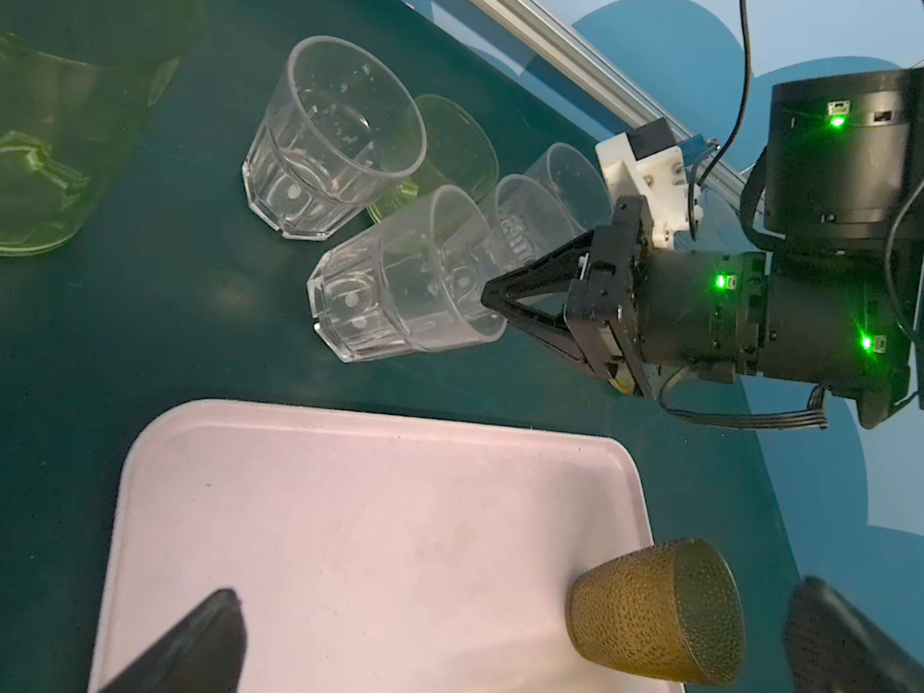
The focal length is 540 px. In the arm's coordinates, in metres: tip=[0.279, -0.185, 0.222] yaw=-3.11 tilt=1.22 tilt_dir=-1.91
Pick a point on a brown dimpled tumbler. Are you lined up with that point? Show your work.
Brown dimpled tumbler: at (655, 614)
Where the gripper would land if lowered vertically: (156, 633)
Offset right in the picture ≈ 0.239 m
Offset up in the picture ≈ 0.013 m
Picture right, in the arm's axes = (cos(yaw), sin(yaw)) = (cos(-3.11), sin(-3.11)) = (-1.000, -0.032)
Picture up, in the arm's axes = (-sin(yaw), cos(yaw)) = (0.032, -1.000)
Move = offset right · picture right + offset up · picture up = 0.239 · (-1.000, -0.032) + 0.013 · (0.032, -1.000) = (-0.239, -0.021) m
New position = tip + move = (0.279, -0.185) + (-0.239, -0.021) = (0.040, -0.206) m
Length of the move = √((-0.239)² + (-0.021)²) = 0.240 m
Lined up (within 0.02 m)? 0.240 ≥ 0.02, so no
